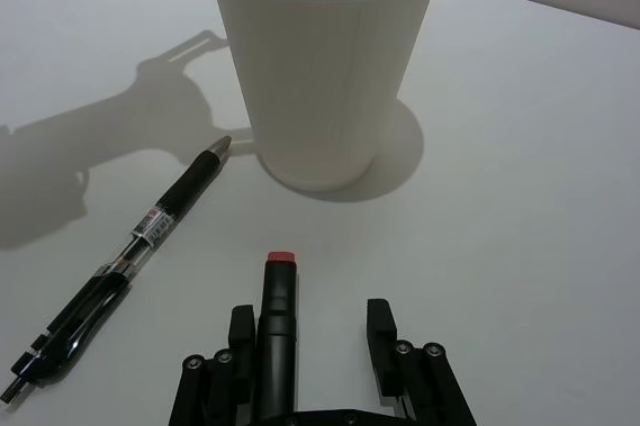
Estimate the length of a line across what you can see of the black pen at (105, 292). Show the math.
Real size ~ 13.9 cm
Edge pixels: (9, 403), (224, 158)
Size in pixels = sqrt((224 - 9)**2 + (403 - 158)**2) = 326 px
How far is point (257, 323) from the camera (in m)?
0.185
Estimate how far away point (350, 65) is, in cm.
14.9
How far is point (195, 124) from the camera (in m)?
0.256
